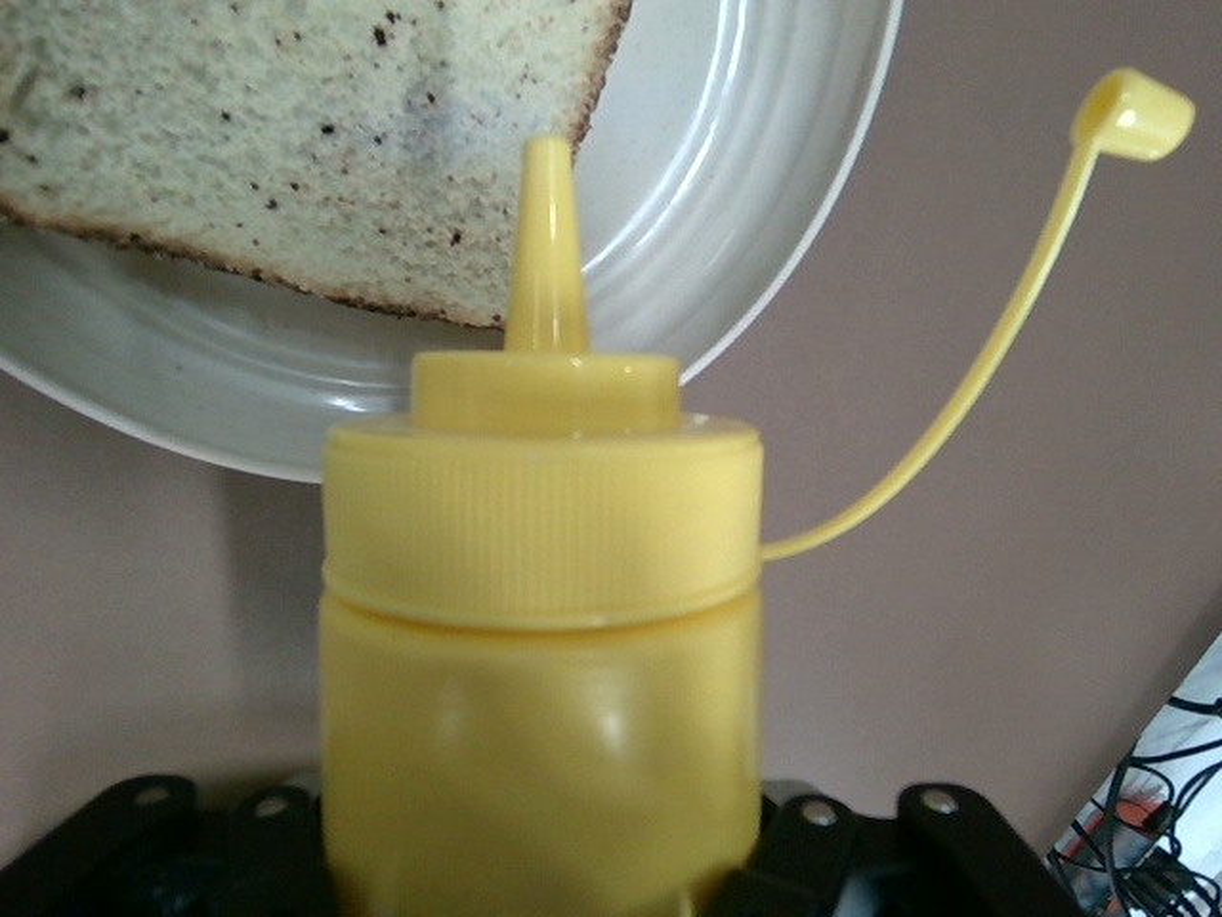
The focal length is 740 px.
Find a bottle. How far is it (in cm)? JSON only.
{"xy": [541, 625], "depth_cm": 7.5}
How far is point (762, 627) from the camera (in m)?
0.288
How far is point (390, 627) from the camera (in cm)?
7.8
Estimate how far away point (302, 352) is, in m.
0.170
